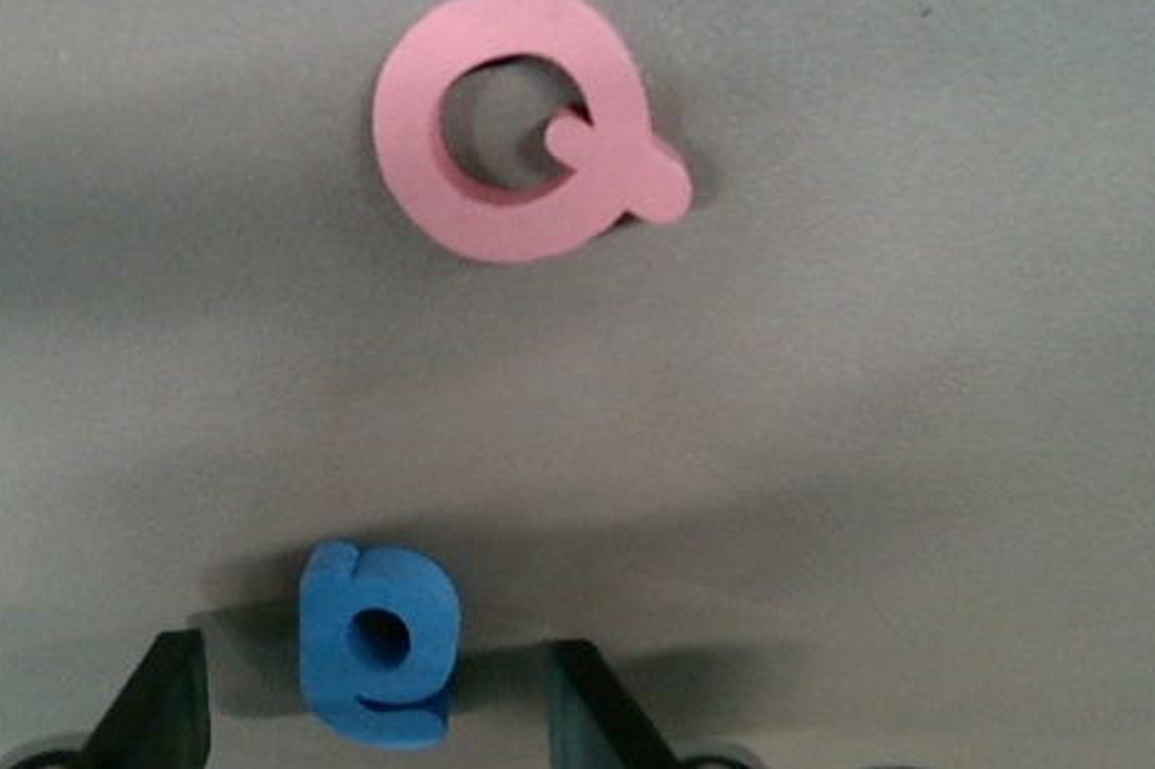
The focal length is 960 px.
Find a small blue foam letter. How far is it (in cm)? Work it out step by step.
Pixel: (380, 606)
Edges: (301, 637), (454, 656)
Size in pixels = sqrt((454 - 301)^2 + (656 - 637)^2) = 154 px
Actual size ≈ 2.3 cm
Distance = focal length * actual size / size in pixels = 960 * 2.3 / 154 = 14.3 cm
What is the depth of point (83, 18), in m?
0.122
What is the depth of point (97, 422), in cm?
14.3
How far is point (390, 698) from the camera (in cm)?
14.3
